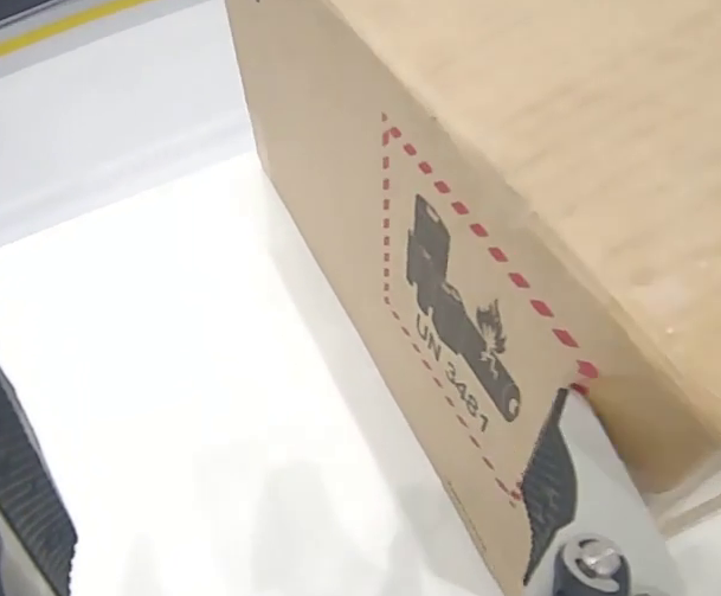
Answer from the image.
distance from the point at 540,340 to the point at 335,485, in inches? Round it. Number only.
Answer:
6
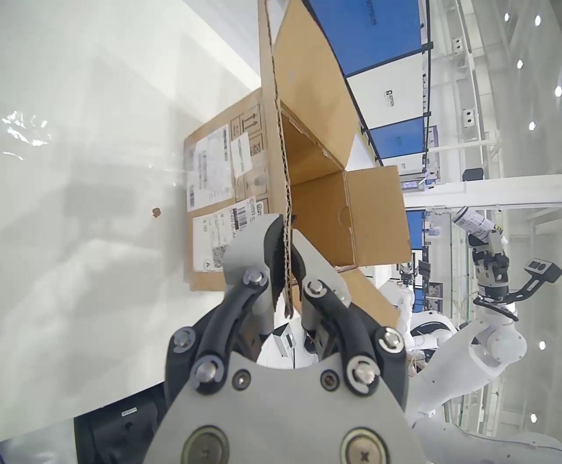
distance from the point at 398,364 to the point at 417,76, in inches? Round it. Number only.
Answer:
144
